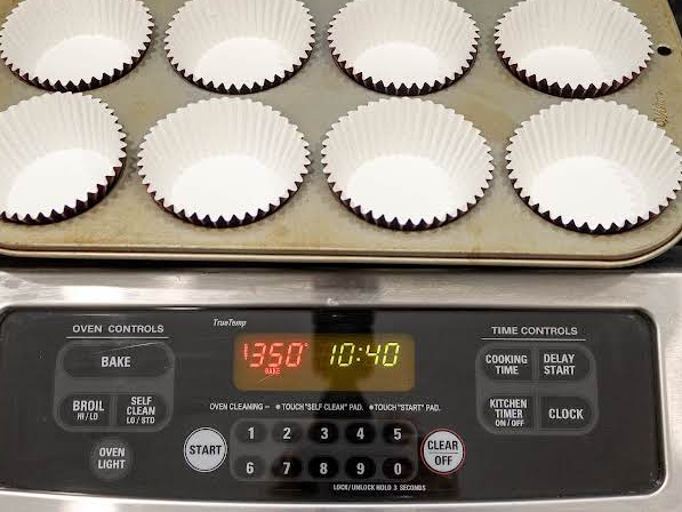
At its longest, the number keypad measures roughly 78 millimetres.
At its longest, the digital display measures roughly 76 millimetres.
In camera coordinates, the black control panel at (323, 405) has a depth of 552 millimetres.
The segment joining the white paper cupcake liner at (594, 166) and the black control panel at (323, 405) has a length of 184 millimetres.
